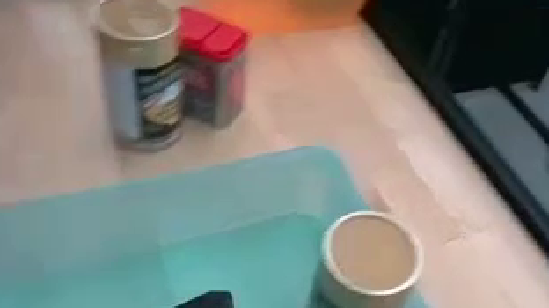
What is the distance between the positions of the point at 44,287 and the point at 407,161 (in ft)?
1.023

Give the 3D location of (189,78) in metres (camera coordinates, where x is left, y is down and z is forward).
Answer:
(0.067, -0.061, 0.504)

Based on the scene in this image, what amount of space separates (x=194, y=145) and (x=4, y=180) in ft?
0.466

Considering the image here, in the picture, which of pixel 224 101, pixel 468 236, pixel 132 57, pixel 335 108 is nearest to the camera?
pixel 132 57

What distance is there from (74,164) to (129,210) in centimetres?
10.6

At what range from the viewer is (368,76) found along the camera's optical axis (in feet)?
2.007

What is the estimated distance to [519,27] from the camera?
5.841 feet

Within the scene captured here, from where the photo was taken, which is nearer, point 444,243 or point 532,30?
point 444,243

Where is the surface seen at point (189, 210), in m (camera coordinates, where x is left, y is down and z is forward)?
(0.059, 0.041, 0.426)

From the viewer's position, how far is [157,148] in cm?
50.2

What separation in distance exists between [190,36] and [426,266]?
0.263 meters

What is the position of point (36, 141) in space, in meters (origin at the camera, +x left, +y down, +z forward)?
(0.186, -0.008, 0.502)

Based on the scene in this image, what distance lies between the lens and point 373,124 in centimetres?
55.9

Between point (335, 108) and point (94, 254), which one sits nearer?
point (94, 254)

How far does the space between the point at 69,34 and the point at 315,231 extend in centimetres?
31.7

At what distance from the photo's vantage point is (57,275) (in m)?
0.416

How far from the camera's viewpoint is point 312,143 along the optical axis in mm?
532

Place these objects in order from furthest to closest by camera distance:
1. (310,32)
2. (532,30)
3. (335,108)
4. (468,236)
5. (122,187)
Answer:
(532,30)
(310,32)
(335,108)
(468,236)
(122,187)

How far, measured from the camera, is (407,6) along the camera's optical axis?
1604 mm

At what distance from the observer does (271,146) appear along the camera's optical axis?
0.523 meters

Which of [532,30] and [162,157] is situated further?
[532,30]

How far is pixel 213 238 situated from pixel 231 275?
0.036m

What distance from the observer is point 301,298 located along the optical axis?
41.7 cm
